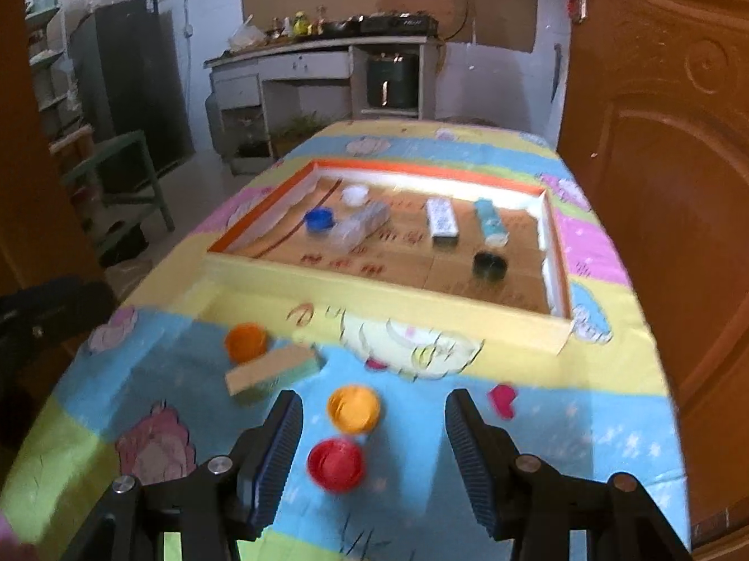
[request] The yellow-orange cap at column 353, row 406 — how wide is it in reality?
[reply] It's about 32mm across.
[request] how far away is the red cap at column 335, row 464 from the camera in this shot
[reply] 172mm from the camera.
